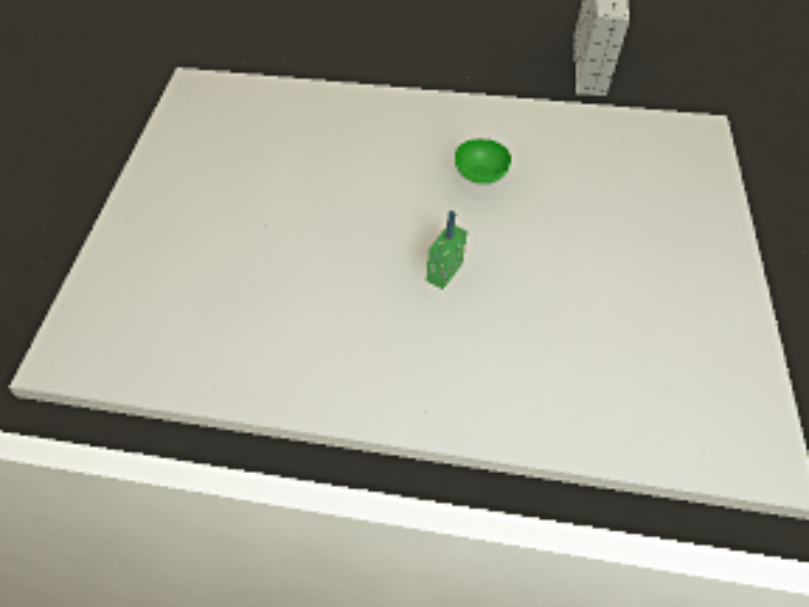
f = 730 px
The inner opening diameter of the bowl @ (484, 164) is 9.2 centimeters.
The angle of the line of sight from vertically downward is 36°.
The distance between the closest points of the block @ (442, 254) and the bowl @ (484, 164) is 14.6 centimeters.
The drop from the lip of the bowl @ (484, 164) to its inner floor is 3.7 centimeters.
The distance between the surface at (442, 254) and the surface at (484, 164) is 28.9 centimeters.
